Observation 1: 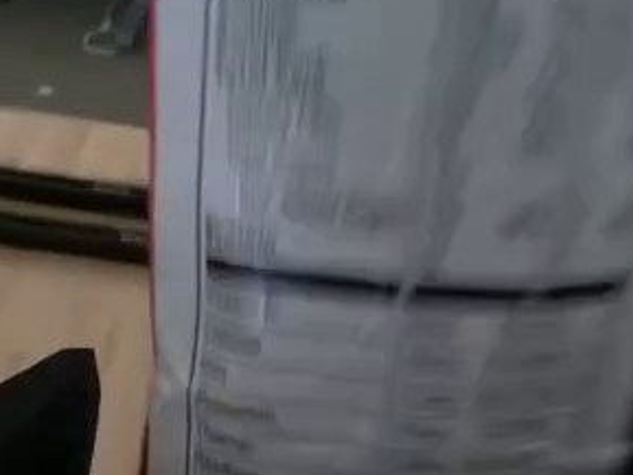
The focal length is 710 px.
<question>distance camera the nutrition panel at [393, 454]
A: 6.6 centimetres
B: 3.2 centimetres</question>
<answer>A</answer>
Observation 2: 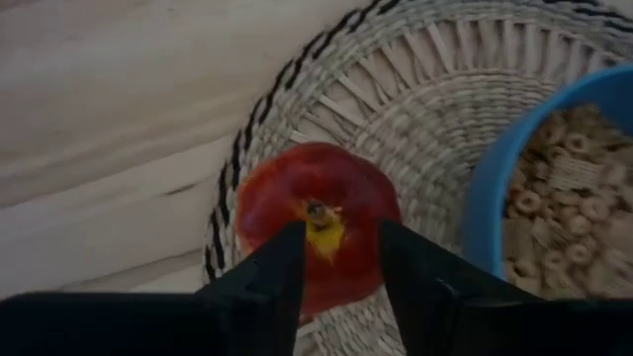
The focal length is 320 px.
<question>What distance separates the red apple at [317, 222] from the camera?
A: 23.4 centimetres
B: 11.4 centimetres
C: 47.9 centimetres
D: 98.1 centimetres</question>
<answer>B</answer>
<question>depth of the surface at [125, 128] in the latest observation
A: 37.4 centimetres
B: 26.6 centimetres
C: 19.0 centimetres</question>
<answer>C</answer>
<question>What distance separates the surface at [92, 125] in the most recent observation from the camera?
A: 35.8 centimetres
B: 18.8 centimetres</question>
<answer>B</answer>
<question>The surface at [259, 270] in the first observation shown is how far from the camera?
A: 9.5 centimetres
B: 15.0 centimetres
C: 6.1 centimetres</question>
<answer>C</answer>
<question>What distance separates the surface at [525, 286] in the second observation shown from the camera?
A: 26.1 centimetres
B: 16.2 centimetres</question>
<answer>B</answer>
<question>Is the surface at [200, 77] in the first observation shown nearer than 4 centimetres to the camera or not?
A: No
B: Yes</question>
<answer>A</answer>
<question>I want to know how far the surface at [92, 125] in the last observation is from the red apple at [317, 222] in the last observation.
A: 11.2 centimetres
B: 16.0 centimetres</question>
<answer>B</answer>
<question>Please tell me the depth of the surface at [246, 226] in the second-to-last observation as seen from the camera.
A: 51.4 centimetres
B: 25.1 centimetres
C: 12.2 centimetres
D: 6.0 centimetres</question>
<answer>D</answer>
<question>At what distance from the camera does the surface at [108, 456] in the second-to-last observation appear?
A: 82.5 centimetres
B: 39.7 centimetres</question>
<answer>B</answer>
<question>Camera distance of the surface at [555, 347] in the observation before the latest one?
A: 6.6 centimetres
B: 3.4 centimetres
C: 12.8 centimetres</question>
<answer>A</answer>
